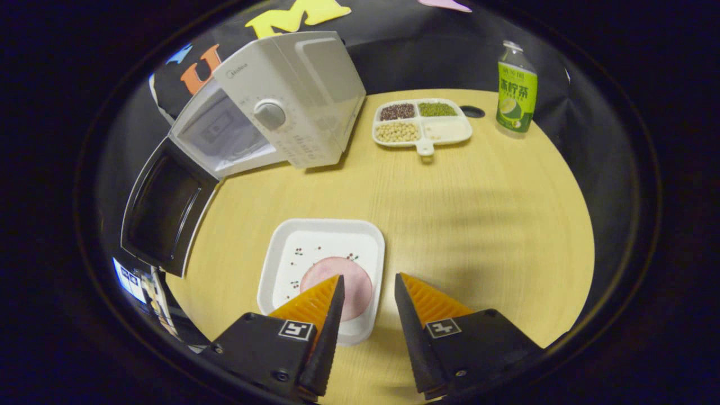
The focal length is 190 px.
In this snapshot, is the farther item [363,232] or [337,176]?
[337,176]

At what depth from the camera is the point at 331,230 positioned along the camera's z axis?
0.21 meters

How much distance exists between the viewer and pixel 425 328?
6.4 cm

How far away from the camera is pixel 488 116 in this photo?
230 millimetres

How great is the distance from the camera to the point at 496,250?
138 mm

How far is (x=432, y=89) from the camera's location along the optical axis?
1.090ft

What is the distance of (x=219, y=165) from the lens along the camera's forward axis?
370 mm

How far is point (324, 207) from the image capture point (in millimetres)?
236

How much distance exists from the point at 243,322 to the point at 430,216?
19.1 centimetres

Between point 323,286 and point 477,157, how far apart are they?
247mm

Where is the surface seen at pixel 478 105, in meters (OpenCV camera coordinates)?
(0.241, -0.240, 0.254)

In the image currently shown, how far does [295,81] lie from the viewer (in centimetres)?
13.7

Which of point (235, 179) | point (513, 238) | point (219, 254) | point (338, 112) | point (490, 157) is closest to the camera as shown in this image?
point (513, 238)

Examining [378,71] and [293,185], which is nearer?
[293,185]

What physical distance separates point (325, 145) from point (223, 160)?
37.5cm

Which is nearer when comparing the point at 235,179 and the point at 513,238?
the point at 513,238

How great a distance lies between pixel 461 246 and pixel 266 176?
14.27 inches

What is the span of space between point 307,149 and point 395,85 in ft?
1.43

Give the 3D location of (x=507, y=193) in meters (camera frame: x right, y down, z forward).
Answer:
(0.171, -0.019, 0.160)

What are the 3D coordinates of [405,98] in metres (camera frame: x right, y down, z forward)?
(0.100, -0.286, 0.333)

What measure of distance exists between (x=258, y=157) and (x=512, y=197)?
0.42 m

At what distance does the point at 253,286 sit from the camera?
203 mm

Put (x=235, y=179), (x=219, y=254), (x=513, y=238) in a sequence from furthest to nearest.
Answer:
(x=235, y=179)
(x=219, y=254)
(x=513, y=238)
